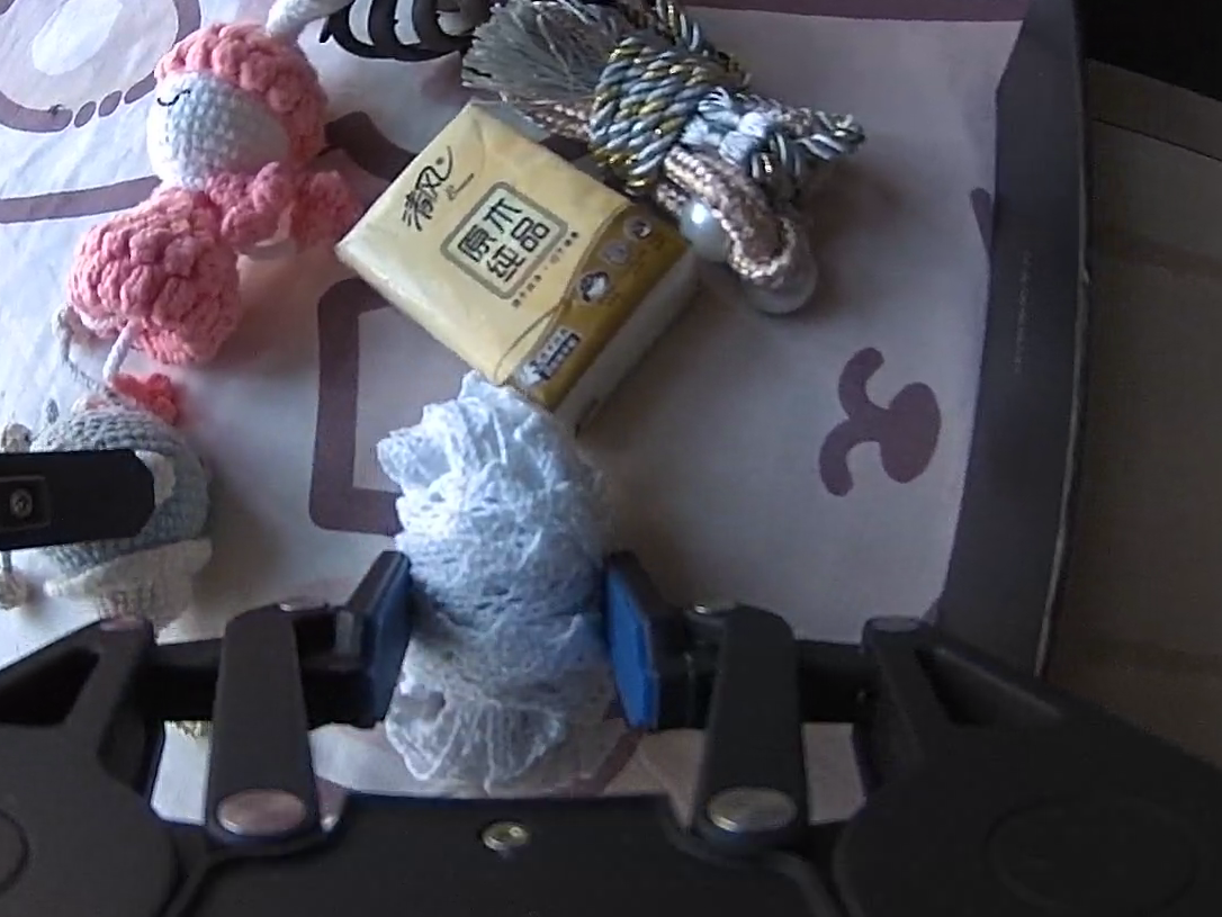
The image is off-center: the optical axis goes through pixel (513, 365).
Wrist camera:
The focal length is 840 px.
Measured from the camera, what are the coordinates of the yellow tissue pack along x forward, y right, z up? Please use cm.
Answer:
(18.8, 0.8, 1.9)
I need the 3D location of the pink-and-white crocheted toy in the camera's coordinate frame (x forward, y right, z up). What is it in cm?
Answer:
(21.1, -7.5, 6.6)
